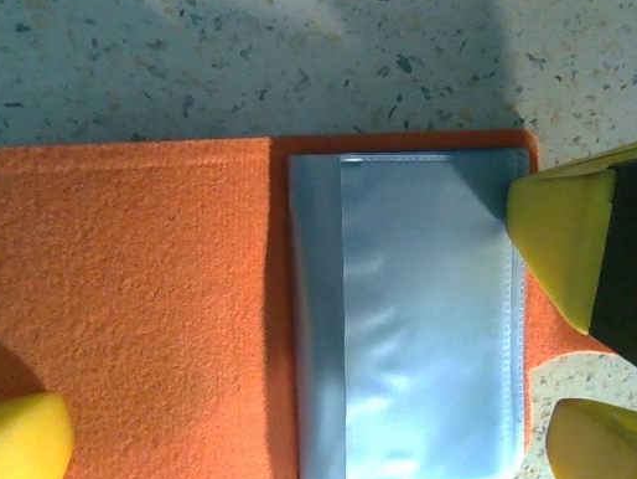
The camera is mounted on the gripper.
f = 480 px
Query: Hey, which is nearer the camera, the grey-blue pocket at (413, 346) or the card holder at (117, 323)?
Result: card holder
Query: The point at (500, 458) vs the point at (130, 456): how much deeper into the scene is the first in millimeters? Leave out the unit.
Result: 31
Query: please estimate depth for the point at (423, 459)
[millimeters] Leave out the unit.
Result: 125
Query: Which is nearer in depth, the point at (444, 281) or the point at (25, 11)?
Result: point at (25, 11)
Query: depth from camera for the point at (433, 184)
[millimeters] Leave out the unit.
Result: 118
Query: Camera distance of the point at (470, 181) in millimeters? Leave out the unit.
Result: 122
